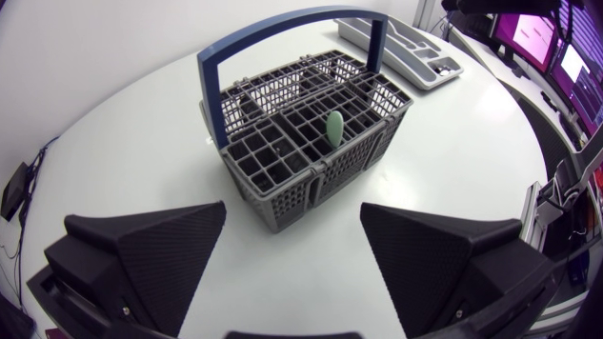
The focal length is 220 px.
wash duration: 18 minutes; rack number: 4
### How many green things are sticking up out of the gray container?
Just one

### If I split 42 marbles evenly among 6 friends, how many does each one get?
Each friend gets 7 marbles.

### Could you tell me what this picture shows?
A robot gripper's two dark jaws face a white table holding a gray cutlery basket with a blue handle, with a gray tray behind it and screens off to the right.

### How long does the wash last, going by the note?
The wash lasts 18 minutes.

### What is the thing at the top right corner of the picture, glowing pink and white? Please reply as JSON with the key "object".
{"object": "computer screen"}

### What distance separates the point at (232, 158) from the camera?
Looks like 17.8 centimetres.

